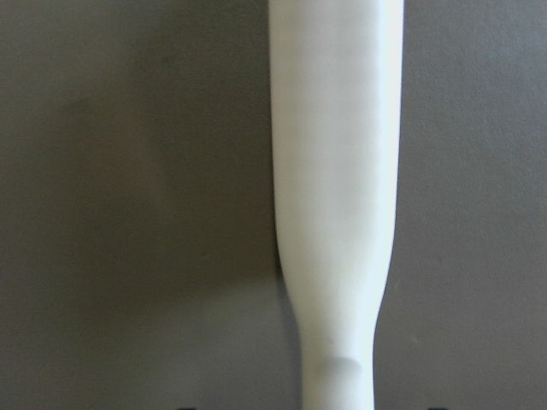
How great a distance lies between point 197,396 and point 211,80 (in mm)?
158

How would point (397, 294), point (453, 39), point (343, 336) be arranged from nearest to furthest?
1. point (343, 336)
2. point (453, 39)
3. point (397, 294)

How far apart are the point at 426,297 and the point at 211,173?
0.119 meters

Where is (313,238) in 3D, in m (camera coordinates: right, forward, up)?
(0.014, 0.144, -0.013)

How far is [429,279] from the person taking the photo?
0.189m

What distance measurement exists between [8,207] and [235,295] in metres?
0.118

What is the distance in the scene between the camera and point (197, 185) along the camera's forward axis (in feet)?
0.611

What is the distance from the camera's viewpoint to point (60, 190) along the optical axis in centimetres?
18.9

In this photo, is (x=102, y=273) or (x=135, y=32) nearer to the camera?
(x=135, y=32)

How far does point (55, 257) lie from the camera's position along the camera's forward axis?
0.195 meters

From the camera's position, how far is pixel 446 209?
7.23 inches

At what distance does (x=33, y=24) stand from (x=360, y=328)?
19.2 cm

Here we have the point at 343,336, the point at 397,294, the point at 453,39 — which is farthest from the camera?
the point at 397,294

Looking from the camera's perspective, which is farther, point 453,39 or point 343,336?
point 453,39

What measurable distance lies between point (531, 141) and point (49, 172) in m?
0.223

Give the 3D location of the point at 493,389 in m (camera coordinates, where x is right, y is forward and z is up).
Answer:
(0.110, 0.197, -0.093)

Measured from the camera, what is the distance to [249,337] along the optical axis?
7.80 inches

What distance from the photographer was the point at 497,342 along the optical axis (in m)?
0.193

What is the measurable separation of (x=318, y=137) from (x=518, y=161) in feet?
0.339

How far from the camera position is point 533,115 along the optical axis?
0.175 metres

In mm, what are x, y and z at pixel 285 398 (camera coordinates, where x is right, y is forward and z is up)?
(6, 203, -100)

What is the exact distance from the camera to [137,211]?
0.190 meters
